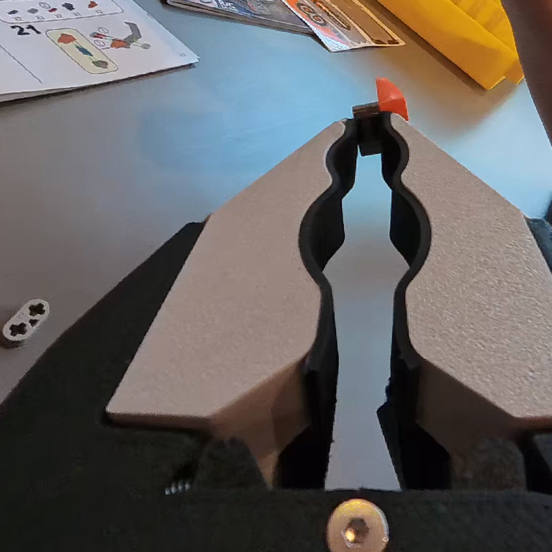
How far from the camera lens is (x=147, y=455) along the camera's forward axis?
0.230ft

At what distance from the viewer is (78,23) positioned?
28.2 cm

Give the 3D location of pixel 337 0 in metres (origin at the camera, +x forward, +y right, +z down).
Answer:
(0.461, 0.061, -0.269)

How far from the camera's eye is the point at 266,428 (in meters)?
0.076

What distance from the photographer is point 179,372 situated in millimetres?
77

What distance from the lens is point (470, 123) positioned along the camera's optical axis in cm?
43.0

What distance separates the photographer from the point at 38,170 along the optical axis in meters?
0.222

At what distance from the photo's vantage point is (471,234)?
0.287ft

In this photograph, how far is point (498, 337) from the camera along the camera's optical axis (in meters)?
0.072

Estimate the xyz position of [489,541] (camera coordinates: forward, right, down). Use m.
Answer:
(0.053, 0.021, 0.024)

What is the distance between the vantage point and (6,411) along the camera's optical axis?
78 millimetres

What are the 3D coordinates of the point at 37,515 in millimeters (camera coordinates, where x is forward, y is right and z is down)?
(67, -23, 23)

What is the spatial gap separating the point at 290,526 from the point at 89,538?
1.9cm
